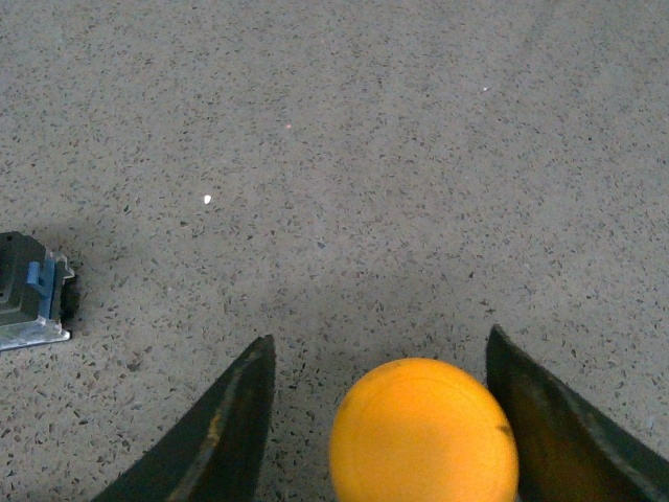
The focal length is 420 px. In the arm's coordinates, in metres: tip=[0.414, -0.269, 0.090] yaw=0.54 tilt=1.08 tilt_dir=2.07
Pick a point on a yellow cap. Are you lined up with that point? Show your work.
Yellow cap: pixel (423, 429)
Going straight down, the gripper lands at: (339, 404)
Error right in the picture ~ 0.006 m
Error up in the picture ~ -0.022 m
Picture right, in the arm's axes = (cos(yaw), sin(yaw)) = (cos(0.54), sin(0.54)) = (0.858, 0.514)
Picture up, in the arm's axes = (-sin(yaw), cos(yaw)) = (-0.514, 0.858)
Move = error right * picture right + error up * picture up = 0.006 * (0.858, 0.514) + (-0.022) * (-0.514, 0.858) = (0.016, -0.016) m
New position = tip + move = (0.414, -0.269) + (0.016, -0.016) = (0.430, -0.285) m
Distance to move = sqrt(0.016**2 + (-0.016)**2) = 0.023 m
Lined up (within 0.02 m)? 0.023 >= 0.02, so no
